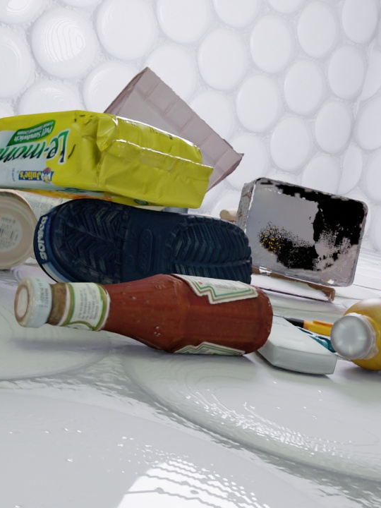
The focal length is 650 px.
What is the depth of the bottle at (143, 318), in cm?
48.8
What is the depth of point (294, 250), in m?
1.101
